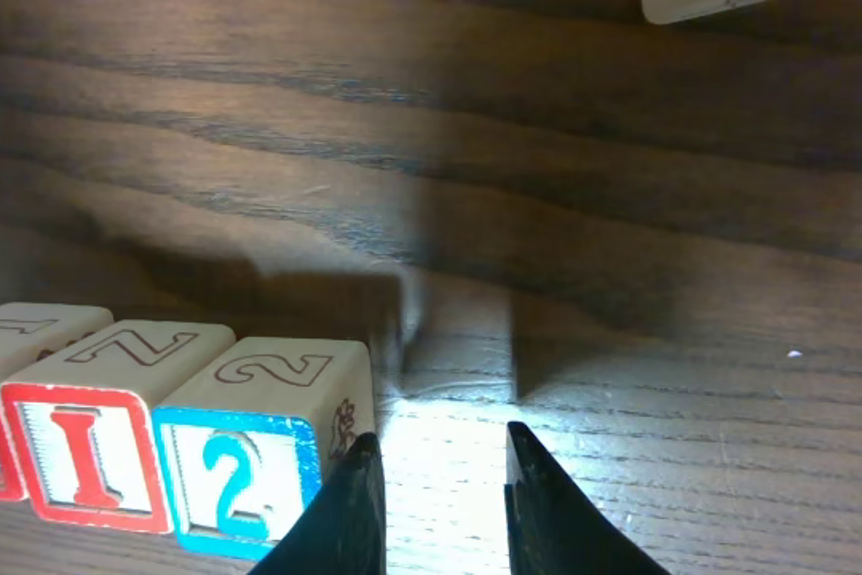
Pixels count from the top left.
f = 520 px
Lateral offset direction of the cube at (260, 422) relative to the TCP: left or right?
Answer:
left
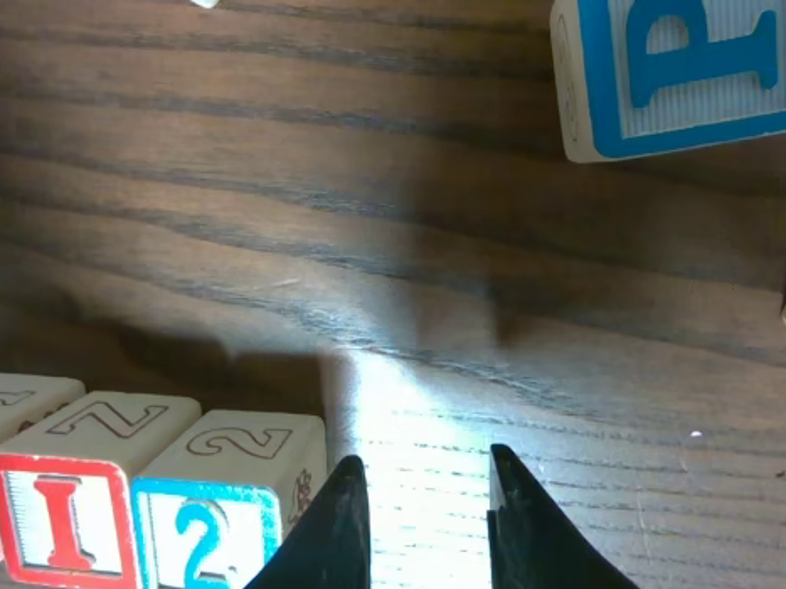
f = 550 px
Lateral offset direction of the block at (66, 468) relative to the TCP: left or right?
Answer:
left
